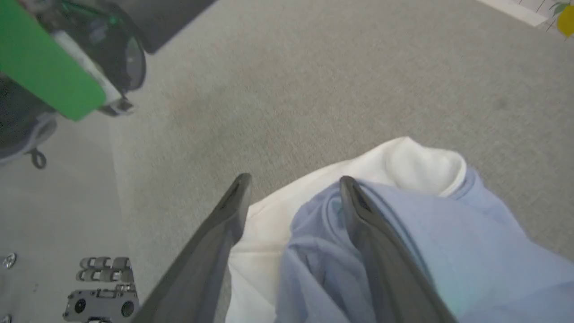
### distance from camera to pixel (486,62)?
[A] 48 mm
[B] 114 mm
[C] 175 mm
[D] 74 mm
C

### What's the 3D distance pixel (486,62) to pixel (531,54)?
[A] 155 mm
[B] 40 mm
[C] 20 mm
[D] 79 mm
B

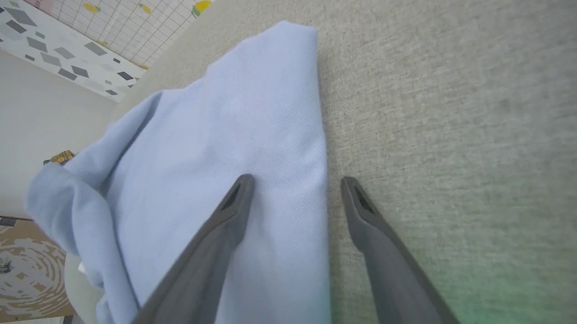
### distance from camera to pixel (535,142)?
[A] 27 mm
[B] 58 mm
[C] 39 mm
B

### What's the 3D distance pixel (523,37) to pixel (540,157)?
[A] 154 mm
[B] 76 mm
[C] 313 mm
[D] 37 mm
D

